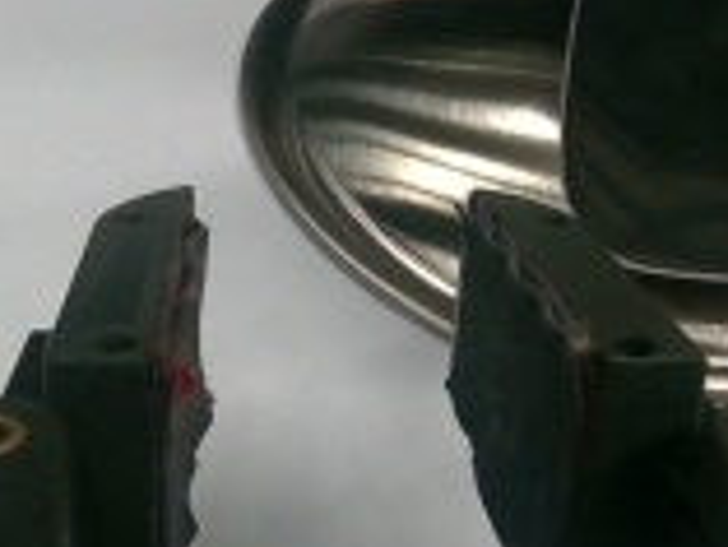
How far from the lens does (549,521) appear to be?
0.085 meters

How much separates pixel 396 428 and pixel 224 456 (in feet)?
0.084

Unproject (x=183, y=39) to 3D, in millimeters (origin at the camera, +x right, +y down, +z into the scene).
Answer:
(-38, -49, 207)

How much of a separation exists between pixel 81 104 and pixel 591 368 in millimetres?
136

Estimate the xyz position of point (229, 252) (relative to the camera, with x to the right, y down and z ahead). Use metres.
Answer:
(-0.023, -0.004, 0.167)

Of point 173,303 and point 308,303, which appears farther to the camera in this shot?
point 308,303

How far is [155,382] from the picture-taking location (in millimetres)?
70

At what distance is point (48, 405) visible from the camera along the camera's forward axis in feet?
0.229

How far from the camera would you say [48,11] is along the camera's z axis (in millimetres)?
207

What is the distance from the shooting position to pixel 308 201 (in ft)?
0.568

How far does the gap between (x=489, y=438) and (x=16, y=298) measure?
0.281 ft

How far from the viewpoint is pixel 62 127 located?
0.182 metres

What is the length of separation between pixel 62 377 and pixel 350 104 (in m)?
0.131

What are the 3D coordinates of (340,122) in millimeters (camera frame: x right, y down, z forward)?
(-5, -28, 188)

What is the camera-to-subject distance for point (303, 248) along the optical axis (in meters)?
0.170

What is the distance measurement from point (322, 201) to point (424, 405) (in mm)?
41

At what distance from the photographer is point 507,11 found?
221mm

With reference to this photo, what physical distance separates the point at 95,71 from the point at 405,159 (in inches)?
2.55

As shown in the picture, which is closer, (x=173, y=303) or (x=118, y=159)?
(x=173, y=303)

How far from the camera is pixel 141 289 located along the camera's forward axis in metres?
0.080
